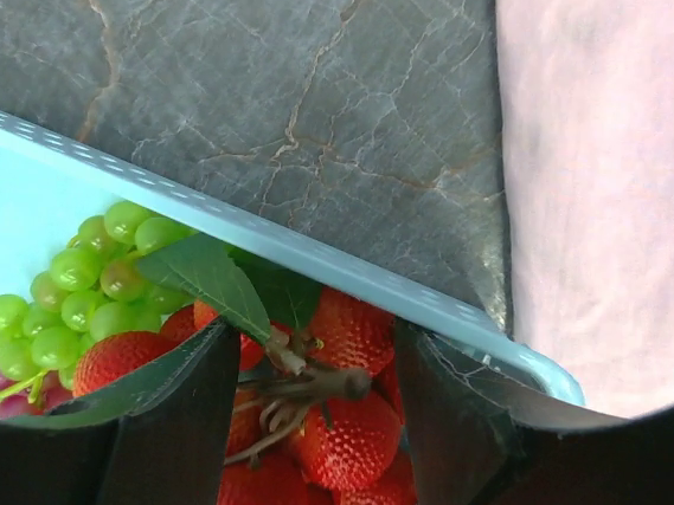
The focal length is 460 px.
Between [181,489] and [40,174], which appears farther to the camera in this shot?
[40,174]

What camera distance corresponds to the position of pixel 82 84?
22.1cm

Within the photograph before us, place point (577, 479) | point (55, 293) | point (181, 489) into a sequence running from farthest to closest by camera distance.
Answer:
point (55, 293), point (181, 489), point (577, 479)

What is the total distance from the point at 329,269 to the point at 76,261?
0.121m

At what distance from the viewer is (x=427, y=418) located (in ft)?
0.345

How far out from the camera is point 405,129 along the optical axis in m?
0.195

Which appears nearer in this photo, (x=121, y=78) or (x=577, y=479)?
(x=577, y=479)

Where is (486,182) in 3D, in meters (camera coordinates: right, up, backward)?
(0.061, 0.028, -0.191)

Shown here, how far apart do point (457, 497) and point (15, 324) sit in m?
0.201

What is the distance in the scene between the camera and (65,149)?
151 mm

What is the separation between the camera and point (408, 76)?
0.192m

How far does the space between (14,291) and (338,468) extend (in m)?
0.201

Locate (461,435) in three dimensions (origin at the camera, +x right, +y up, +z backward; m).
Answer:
(0.022, -0.032, -0.080)

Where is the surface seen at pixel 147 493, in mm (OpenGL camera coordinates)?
(-29, -37, -69)

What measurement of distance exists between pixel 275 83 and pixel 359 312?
0.366ft

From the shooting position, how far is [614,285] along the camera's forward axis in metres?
0.160

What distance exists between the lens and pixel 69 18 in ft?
0.714

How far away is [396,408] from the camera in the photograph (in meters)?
0.163

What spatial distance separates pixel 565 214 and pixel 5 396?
0.254m

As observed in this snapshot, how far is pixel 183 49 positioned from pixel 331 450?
0.181 metres

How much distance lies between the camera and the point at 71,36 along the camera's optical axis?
0.717ft

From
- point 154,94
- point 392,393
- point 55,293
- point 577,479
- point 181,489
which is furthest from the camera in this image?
point 154,94

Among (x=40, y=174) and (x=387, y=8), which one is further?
(x=40, y=174)
